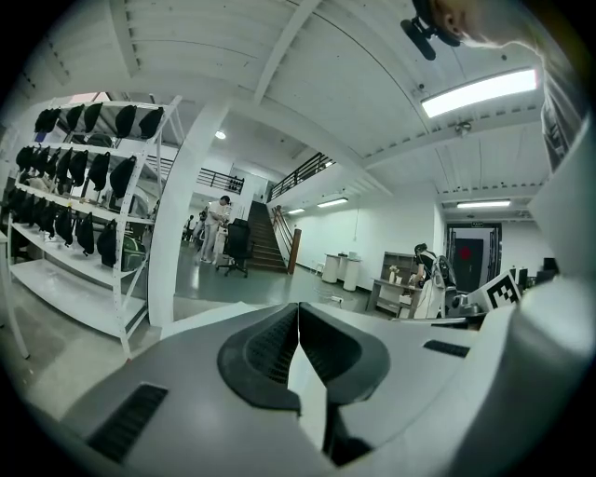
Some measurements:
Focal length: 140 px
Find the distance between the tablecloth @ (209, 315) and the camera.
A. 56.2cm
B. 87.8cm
A. 56.2cm
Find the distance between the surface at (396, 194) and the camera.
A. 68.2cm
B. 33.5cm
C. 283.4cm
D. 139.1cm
C. 283.4cm
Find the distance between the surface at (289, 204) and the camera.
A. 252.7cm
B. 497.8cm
B. 497.8cm
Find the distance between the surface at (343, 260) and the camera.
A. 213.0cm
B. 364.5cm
B. 364.5cm
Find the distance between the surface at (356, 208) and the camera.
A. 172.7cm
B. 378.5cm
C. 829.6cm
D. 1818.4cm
B. 378.5cm
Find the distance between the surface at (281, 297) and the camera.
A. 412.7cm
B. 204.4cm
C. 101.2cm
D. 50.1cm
B. 204.4cm
